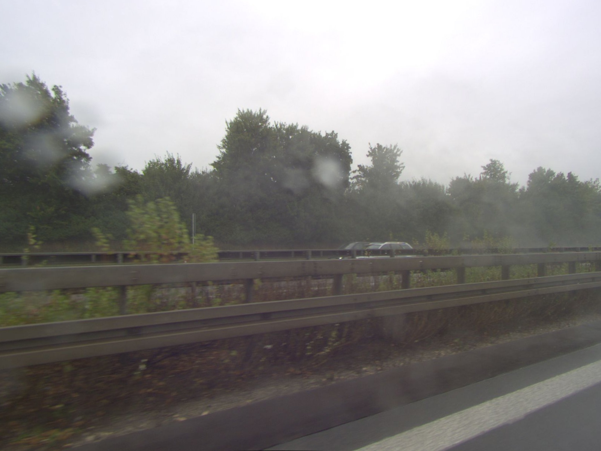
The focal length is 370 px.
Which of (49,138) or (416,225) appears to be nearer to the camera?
(49,138)

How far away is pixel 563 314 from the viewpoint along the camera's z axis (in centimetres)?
730

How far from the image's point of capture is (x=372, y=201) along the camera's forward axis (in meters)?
39.2

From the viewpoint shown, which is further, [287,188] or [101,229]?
[287,188]

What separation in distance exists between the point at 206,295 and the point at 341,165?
3270 cm

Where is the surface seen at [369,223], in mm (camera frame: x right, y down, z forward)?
(7140, -198, 38707)

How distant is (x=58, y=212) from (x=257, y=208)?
579 inches

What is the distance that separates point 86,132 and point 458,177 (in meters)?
46.9

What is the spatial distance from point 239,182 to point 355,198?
1395 centimetres

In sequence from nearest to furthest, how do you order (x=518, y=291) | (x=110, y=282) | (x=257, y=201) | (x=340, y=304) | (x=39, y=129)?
(x=110, y=282) → (x=340, y=304) → (x=518, y=291) → (x=39, y=129) → (x=257, y=201)

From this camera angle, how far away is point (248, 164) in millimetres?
33789

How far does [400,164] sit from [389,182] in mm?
4490

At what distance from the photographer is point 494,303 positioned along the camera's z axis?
21.1 ft

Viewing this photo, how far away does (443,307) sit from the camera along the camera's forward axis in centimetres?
572

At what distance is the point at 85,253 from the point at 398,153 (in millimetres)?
42094

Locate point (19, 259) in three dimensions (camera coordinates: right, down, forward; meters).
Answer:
(-4.35, 0.51, 5.50)

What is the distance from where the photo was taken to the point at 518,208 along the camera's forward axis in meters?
55.4

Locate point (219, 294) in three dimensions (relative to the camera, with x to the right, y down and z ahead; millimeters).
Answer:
(-914, 743, 4106)

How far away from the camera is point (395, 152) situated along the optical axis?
44.7 m

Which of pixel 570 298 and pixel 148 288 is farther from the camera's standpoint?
pixel 570 298

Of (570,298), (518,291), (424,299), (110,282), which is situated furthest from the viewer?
(570,298)

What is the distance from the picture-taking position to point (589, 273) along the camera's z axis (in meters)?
8.64

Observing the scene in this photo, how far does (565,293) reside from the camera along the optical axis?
313 inches
